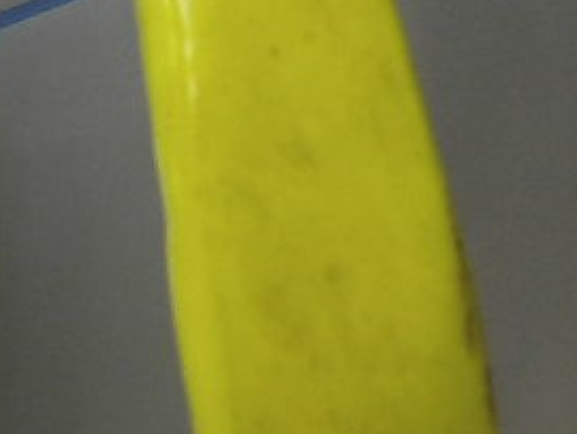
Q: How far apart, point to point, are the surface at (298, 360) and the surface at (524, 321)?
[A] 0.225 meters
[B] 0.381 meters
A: A
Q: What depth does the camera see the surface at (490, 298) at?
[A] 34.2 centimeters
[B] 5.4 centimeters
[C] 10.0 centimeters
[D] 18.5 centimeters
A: A
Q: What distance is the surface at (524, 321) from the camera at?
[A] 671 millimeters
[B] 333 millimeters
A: B
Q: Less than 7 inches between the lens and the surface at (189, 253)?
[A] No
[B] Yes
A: B
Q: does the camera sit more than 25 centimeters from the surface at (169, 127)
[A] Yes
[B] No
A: B
